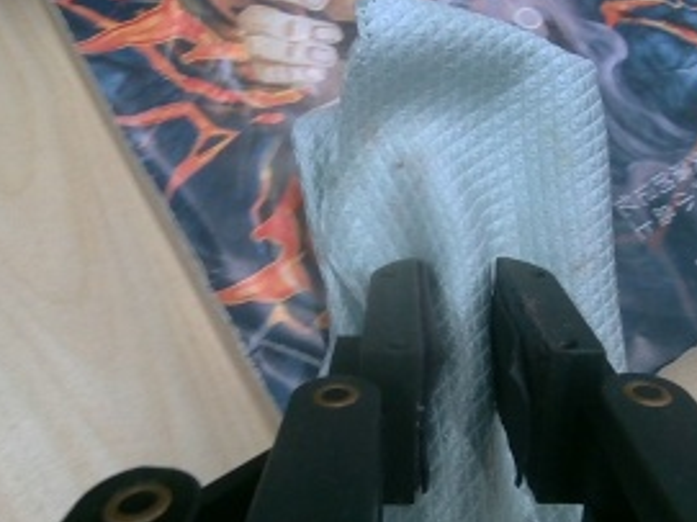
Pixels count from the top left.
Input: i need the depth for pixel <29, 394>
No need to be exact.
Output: 12 centimetres
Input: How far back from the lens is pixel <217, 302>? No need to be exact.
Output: 12 centimetres
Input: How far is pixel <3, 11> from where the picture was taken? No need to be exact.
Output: 15 centimetres
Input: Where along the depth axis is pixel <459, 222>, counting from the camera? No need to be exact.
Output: 10 centimetres
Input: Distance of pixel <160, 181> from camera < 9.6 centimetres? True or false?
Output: false
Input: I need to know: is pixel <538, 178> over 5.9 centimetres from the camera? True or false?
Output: true
